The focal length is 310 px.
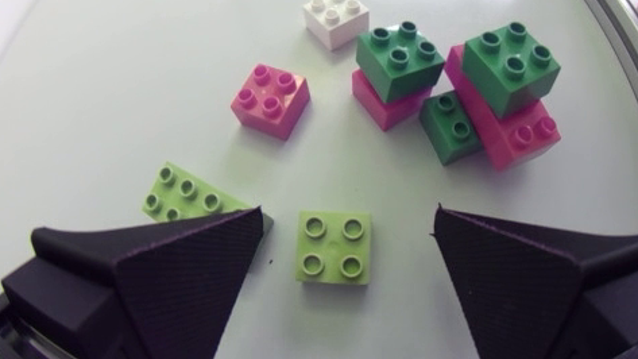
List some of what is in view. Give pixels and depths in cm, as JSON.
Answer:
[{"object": "white table", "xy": [92, 51], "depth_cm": 22.1}, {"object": "red square brick", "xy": [270, 99], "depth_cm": 15.0}, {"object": "small square plastic brick", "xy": [336, 247], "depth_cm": 12.5}, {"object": "white square brick", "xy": [335, 16], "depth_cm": 16.3}, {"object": "longer lime-green brick", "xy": [192, 197], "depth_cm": 13.9}]

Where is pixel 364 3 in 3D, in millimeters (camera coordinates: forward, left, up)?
(194, -32, 127)

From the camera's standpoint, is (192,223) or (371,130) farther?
(371,130)

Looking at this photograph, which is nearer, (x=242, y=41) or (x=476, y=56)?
(x=476, y=56)

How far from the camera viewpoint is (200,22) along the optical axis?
207mm

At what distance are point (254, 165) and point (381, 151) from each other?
68 mm

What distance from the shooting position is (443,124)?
137mm

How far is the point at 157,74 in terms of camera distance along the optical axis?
7.66 inches

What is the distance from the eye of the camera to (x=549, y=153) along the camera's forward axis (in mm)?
144

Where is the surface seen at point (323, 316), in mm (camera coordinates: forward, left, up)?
(136, -1, -65)

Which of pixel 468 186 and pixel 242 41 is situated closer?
pixel 468 186

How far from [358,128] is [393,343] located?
11.2 centimetres

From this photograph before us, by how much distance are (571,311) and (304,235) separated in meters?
0.103

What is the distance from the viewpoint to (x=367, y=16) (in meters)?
0.171

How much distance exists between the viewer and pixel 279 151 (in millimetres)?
164

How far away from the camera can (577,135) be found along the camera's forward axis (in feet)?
0.472

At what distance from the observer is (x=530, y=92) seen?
0.097 m

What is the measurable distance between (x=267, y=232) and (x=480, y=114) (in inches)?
4.56
